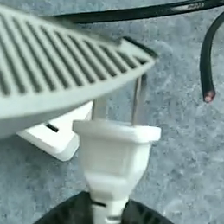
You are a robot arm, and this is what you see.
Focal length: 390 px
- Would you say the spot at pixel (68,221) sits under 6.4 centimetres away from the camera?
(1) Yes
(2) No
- (2)
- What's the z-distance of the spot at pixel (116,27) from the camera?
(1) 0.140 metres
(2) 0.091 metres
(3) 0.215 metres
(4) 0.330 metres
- (3)
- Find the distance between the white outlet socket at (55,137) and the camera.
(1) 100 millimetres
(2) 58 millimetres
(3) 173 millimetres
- (3)
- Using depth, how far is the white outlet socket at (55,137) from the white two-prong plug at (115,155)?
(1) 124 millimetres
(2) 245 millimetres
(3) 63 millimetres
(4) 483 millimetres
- (3)
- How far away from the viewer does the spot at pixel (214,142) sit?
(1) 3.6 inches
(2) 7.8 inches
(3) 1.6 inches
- (2)
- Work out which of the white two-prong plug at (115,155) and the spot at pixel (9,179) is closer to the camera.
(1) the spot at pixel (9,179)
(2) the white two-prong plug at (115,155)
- (2)
